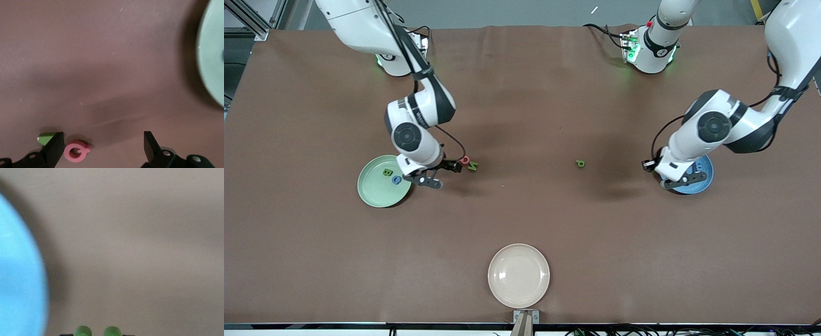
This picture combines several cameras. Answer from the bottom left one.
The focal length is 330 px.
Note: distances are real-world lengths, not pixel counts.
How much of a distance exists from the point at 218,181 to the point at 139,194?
0.186 ft

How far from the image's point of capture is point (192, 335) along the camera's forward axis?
0.854 ft

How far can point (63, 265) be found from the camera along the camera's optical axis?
0.826 ft

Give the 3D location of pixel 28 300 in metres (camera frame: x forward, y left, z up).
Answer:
(0.250, 0.064, -0.037)

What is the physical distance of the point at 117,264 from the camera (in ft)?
0.817

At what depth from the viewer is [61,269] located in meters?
0.253

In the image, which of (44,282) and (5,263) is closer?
(44,282)

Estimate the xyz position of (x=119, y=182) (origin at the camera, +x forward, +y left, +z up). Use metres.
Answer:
(0.234, -0.005, 0.050)

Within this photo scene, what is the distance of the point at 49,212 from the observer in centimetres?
24.2

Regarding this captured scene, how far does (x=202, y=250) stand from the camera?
0.242 m

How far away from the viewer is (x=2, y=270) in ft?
0.824

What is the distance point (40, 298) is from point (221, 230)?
14.0cm

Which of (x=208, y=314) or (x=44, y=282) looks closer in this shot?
(x=44, y=282)

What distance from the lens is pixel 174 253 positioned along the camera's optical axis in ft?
0.801

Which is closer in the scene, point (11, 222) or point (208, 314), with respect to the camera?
point (11, 222)

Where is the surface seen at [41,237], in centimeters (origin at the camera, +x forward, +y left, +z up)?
(24.7, 5.3, 1.1)

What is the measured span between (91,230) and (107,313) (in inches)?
2.68

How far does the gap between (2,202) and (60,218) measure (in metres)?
0.045

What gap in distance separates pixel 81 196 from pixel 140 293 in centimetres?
8.7

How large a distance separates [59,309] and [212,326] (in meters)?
0.122

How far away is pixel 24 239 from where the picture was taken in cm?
22.5
